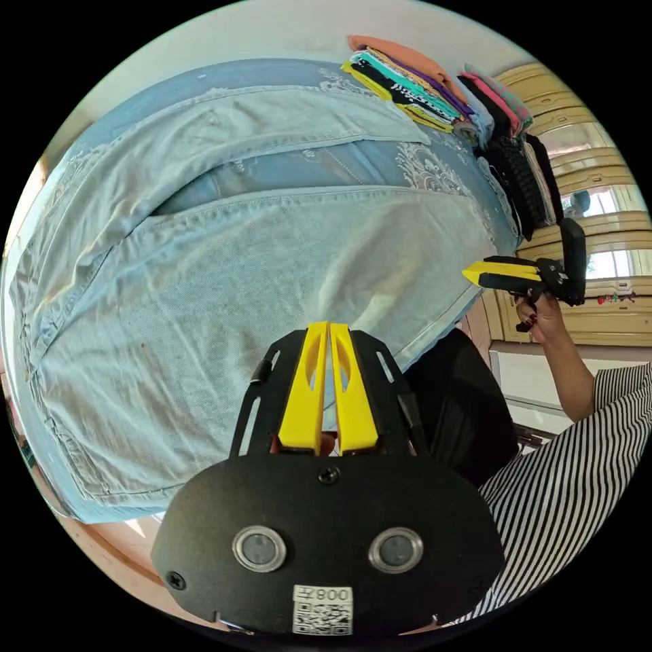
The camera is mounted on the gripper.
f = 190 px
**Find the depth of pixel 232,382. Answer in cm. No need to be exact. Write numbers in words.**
twenty centimetres

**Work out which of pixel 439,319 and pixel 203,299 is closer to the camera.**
pixel 203,299

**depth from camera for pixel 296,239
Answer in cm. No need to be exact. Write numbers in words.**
twenty-two centimetres

